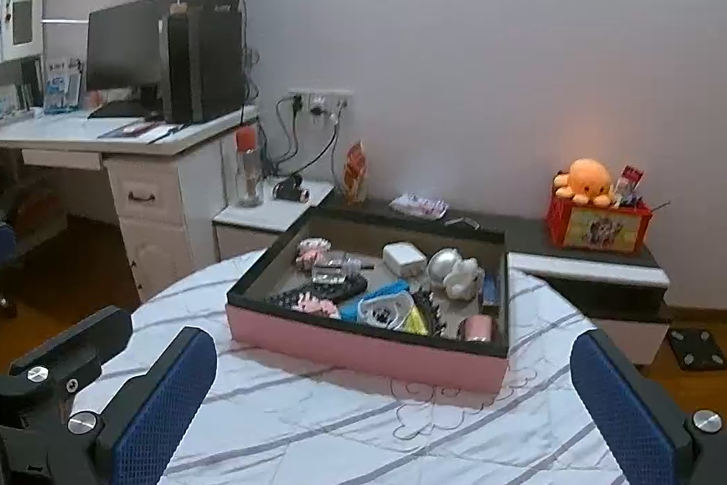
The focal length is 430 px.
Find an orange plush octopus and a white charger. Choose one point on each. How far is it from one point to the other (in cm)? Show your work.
Orange plush octopus: pixel (588, 180), depth ≈ 121.3 cm
White charger: pixel (402, 258), depth ≈ 54.4 cm
Gap in the image plane ≈ 61.7 cm
Depth gap = 121.3 − 54.4 = 66.9 cm
Distance = √(gap in the image plane² + depth gap²) = √(61.7² + 66.9²) = 91.0 cm
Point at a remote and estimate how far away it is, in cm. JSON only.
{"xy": [323, 288], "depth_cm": 48.9}
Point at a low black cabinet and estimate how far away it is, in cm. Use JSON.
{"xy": [592, 271], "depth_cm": 116.5}
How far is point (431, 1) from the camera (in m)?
1.283
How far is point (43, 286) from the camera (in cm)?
148.5
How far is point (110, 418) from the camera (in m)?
0.067
